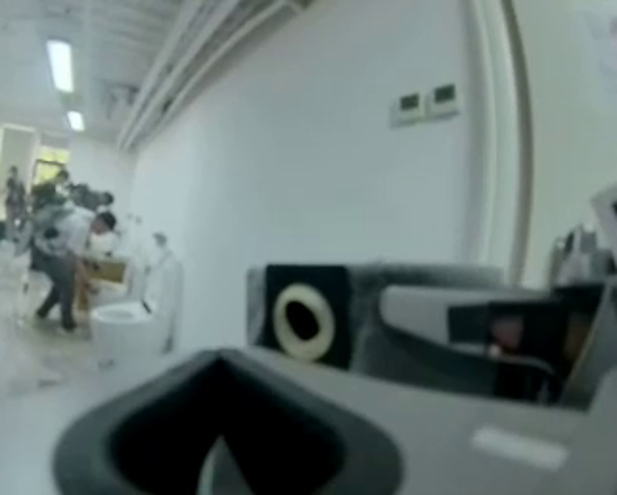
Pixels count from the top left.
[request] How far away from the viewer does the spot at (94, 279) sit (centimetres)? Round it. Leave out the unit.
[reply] 260
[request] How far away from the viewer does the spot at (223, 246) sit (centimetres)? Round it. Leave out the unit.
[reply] 166
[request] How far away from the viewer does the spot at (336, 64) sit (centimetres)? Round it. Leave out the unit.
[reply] 106
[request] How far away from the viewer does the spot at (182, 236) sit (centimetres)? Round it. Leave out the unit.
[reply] 222
